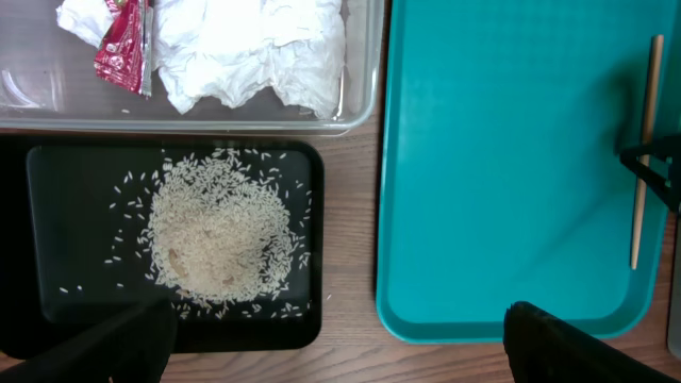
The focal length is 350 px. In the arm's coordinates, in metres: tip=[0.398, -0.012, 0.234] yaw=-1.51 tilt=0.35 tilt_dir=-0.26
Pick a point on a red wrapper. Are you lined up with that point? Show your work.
Red wrapper: pixel (123, 54)
Spot straight below the gripper: (312, 196)
Gap right in the picture: about -0.139 m
Gap up in the picture: about 0.113 m
Picture right, in the arm's axes = (cos(yaw), sin(yaw)) = (cos(-1.51), sin(-1.51)) = (0.061, -0.998)
Picture up, in the arm's axes = (-sin(yaw), cos(yaw)) = (0.998, 0.061)
Move = gap right * picture right + gap up * picture up = -0.139 * (0.061, -0.998) + 0.113 * (0.998, 0.061) = (0.104, 0.146) m
Goal = tip + move = (0.398, -0.012) + (0.104, 0.146) = (0.502, 0.134) m
Distance to move = sqrt(0.104^2 + 0.146^2) = 0.179 m
Lined up (within 0.02 m)? 0.179 >= 0.02, so no
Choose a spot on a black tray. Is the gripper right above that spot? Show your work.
Black tray: pixel (77, 166)
Spot straight below the gripper: (312, 196)
Gap right in the picture: about -0.209 m
Gap up in the picture: about 0.029 m
Picture right, in the arm's axes = (cos(yaw), sin(yaw)) = (cos(-1.51), sin(-1.51)) = (0.061, -0.998)
Picture up, in the arm's axes = (-sin(yaw), cos(yaw)) = (0.998, 0.061)
Move = gap right * picture right + gap up * picture up = -0.209 * (0.061, -0.998) + 0.029 * (0.998, 0.061) = (0.016, 0.210) m
Goal = tip + move = (0.398, -0.012) + (0.016, 0.210) = (0.414, 0.198) m
Distance to move = sqrt(0.016^2 + 0.210^2) = 0.211 m
Lined up (within 0.02 m)? 0.211 >= 0.02, so no
